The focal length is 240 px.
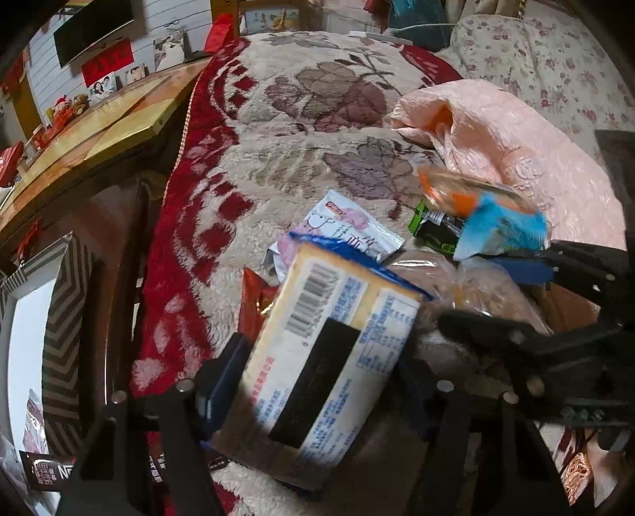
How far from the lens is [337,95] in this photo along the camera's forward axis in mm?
277

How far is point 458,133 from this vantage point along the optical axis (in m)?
0.200

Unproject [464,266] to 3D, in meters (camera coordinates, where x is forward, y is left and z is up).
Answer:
(0.128, -0.091, 0.004)

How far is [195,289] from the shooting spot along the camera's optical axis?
0.507 feet

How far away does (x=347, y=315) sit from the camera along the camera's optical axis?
9.1 cm

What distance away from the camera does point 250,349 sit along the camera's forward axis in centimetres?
9.9

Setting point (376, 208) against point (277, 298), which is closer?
point (277, 298)

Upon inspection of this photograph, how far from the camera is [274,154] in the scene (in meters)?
0.229

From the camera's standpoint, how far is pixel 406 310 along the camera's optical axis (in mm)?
92

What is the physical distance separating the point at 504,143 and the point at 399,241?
0.165 m

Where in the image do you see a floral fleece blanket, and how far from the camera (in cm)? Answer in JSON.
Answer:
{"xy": [317, 119], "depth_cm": 29.2}

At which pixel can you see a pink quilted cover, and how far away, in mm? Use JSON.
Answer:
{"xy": [496, 131], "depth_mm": 157}

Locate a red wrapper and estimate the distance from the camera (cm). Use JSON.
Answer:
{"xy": [253, 301], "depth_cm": 11.7}

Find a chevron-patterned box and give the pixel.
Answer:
(64, 317)

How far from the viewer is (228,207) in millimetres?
188

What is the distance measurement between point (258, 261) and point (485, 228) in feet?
0.492

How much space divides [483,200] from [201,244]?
20.3 centimetres

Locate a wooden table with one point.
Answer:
[99,131]

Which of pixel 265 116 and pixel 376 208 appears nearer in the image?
pixel 376 208

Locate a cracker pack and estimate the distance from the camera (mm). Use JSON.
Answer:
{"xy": [329, 357], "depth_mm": 89}

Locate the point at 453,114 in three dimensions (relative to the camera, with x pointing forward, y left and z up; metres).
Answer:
(0.185, -0.147, 0.169)

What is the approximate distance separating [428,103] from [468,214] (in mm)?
187

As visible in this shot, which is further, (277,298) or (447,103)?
(447,103)
